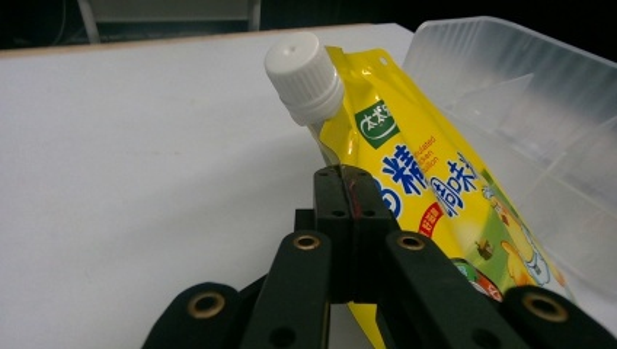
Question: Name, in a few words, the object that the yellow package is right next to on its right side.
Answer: A clear plastic container

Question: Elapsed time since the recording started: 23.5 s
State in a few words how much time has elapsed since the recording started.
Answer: 23.5 s

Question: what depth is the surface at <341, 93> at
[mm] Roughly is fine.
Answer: Roughly 139mm

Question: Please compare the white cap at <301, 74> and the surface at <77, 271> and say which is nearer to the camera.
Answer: The white cap at <301, 74>

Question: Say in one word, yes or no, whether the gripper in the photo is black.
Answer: Yes

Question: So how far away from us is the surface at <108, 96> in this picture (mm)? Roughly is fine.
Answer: Roughly 266mm

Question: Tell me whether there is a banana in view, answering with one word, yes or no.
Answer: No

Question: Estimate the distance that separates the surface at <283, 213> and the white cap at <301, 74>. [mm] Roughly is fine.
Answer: Roughly 109mm

